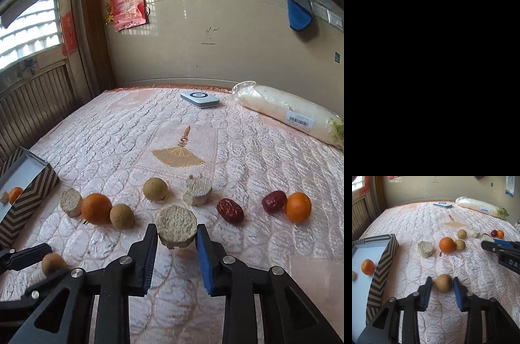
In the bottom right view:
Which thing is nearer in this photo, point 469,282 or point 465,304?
point 465,304

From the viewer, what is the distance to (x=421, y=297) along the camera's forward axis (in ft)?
0.253

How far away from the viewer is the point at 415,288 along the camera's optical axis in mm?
121

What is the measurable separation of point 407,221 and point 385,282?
0.727ft

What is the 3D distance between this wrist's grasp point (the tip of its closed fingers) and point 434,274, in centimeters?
1.8

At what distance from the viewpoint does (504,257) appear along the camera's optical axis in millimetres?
66

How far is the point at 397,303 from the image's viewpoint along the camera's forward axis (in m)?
0.068

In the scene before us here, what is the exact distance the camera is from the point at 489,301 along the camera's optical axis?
0.197ft

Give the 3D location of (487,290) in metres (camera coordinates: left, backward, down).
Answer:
(-0.091, -0.112, 0.055)

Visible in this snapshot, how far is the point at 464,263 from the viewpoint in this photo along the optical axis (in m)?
0.147

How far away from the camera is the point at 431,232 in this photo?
20.5cm

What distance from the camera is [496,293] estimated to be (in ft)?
0.350

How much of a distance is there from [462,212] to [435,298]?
0.366 meters

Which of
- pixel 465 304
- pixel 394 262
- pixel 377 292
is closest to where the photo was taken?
pixel 465 304

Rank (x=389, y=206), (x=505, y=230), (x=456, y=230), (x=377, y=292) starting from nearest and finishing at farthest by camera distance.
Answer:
1. (x=377, y=292)
2. (x=456, y=230)
3. (x=505, y=230)
4. (x=389, y=206)

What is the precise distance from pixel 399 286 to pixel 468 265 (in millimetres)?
134

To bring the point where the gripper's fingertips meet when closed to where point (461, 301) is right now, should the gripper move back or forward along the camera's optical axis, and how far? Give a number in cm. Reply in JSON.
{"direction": "back", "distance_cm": 6.1}

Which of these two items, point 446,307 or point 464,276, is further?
point 464,276

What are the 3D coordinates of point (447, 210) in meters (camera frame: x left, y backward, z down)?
(-0.049, -0.317, -0.232)

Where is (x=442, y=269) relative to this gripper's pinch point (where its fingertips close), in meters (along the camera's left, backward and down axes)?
(-0.001, -0.011, -0.019)

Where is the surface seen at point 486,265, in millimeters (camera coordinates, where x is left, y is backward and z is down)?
(-106, -143, 12)

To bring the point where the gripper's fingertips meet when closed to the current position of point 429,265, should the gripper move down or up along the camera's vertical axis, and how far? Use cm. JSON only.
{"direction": "up", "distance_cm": 2.5}

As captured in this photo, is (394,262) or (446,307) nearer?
(446,307)

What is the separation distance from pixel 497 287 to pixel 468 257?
8.9 cm

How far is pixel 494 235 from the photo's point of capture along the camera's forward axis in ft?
0.643

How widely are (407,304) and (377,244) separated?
0.195m

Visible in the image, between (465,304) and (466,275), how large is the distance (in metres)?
0.073
